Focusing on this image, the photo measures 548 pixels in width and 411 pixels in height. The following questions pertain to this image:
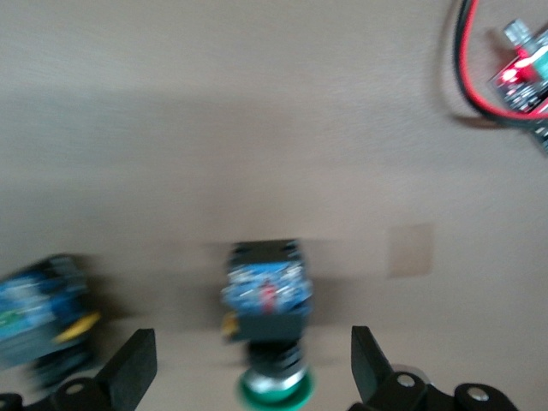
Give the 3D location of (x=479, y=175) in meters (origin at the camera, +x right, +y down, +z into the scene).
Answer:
(0.099, -0.016, 0.161)

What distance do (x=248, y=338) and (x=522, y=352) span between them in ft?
0.526

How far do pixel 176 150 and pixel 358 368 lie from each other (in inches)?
4.96

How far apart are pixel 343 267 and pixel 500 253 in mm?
83

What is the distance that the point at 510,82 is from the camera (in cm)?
14.6

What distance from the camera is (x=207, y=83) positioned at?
148 millimetres

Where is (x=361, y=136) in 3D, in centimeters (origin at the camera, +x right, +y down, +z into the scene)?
(4.0, -3.4, 15.5)

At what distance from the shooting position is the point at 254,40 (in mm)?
143

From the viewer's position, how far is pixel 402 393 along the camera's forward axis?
98 mm

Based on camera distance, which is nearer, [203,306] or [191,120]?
[191,120]

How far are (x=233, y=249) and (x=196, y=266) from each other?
2.2 centimetres

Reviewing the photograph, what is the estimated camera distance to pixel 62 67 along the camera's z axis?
0.144m

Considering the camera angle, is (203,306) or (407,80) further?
(203,306)

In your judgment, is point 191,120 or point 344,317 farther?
point 344,317

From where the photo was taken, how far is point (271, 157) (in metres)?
0.157

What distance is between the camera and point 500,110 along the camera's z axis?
152mm

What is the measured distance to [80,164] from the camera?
0.156 m
